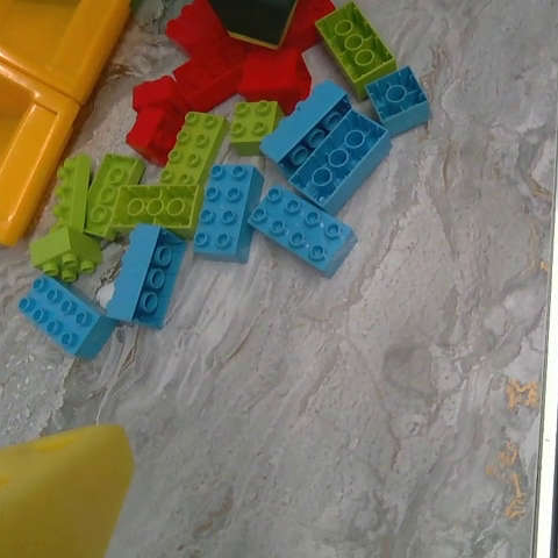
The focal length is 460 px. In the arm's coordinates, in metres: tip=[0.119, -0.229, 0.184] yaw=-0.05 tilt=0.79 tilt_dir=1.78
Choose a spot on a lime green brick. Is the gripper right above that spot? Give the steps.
Lime green brick: pixel (351, 40)
Spot straight below the gripper: (431, 435)
Gap right in the picture ≈ -0.039 m
Gap up in the picture ≈ 0.258 m
Picture right, in the arm's axes = (cos(yaw), sin(yaw)) = (cos(-0.05), sin(-0.05)) = (0.999, -0.050)
Picture up, in the arm's axes = (-sin(yaw), cos(yaw)) = (0.050, 0.999)
Move = gap right × picture right + gap up × picture up = -0.039 × (0.999, -0.050) + 0.258 × (0.050, 0.999) = (-0.026, 0.260) m
Target = tip + move = (0.119, -0.229) + (-0.026, 0.260) = (0.093, 0.031) m
Distance to move = √((-0.026)² + 0.260²) = 0.261 m
Lined up (within 0.02 m)? 0.261 ≥ 0.02, so no
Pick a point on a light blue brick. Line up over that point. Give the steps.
Light blue brick: pixel (222, 238)
Spot straight below the gripper: (431, 435)
Gap right in the picture ≈ -0.124 m
Gap up in the picture ≈ 0.119 m
Picture right, in the arm's axes = (cos(yaw), sin(yaw)) = (cos(-0.05), sin(-0.05)) = (0.999, -0.050)
Picture up, in the arm's axes = (-sin(yaw), cos(yaw)) = (0.050, 0.999)
Move = gap right × picture right + gap up × picture up = -0.124 × (0.999, -0.050) + 0.119 × (0.050, 0.999) = (-0.118, 0.125) m
Target = tip + move = (0.119, -0.229) + (-0.118, 0.125) = (0.001, -0.104) m
Distance to move = √((-0.118)² + 0.125²) = 0.172 m
Lined up before the move (within 0.02 m)? 0.172 ≥ 0.02, so no
